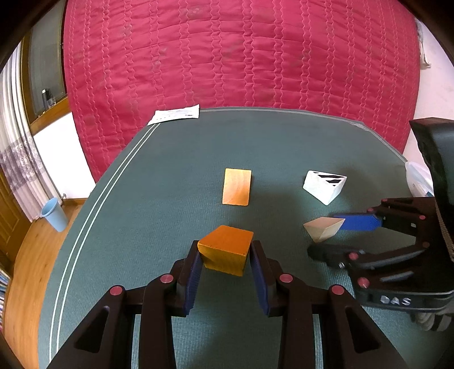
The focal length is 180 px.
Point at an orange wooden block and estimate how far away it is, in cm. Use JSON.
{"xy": [237, 180], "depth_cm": 19.7}
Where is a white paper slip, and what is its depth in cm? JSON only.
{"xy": [161, 115], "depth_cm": 45.2}
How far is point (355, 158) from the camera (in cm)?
28.5
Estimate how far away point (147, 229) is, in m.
0.17
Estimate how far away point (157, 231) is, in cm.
17.3
